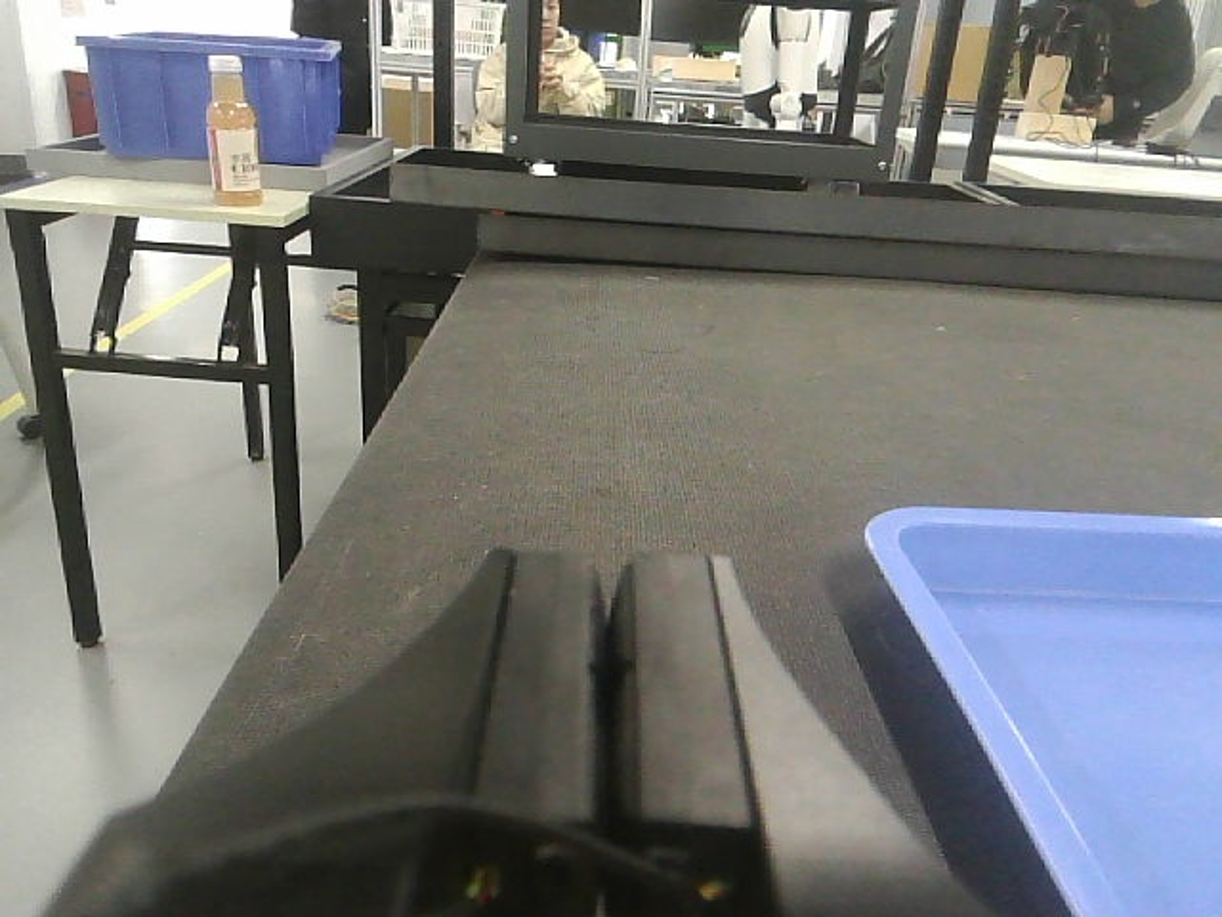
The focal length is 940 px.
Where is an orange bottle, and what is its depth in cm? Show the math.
Pixel: (235, 130)
Edges: (225, 57), (238, 205)
Size in the image = sqrt((238 - 225)^2 + (205 - 57)^2) = 149 px
Physical size ≈ 18.0 cm
Distance from the camera = focal length * physical size / size in the image = 940 * 18.0 / 149 = 113.6 cm
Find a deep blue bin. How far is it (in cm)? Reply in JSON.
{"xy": [157, 106], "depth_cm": 130.0}
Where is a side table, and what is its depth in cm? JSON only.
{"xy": [155, 191], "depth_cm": 125.6}
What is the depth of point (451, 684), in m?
0.082
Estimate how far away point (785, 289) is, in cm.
89.4
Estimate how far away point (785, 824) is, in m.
0.069
